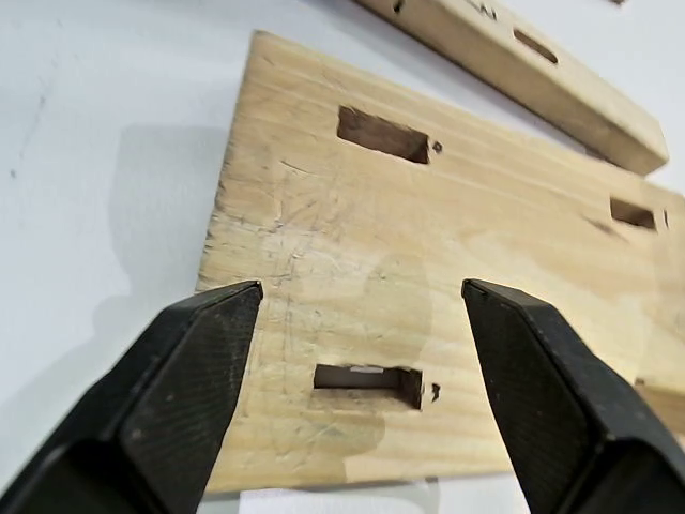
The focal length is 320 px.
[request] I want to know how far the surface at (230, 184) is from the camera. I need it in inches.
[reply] Around 4 in.
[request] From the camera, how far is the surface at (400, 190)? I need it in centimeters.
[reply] Around 12 cm.
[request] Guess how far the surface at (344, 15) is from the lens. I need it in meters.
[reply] Around 0.15 m.
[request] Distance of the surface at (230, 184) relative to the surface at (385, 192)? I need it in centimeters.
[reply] Around 5 cm.
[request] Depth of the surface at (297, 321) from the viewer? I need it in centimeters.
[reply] Around 10 cm.
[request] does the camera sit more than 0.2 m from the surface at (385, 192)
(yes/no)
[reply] No.
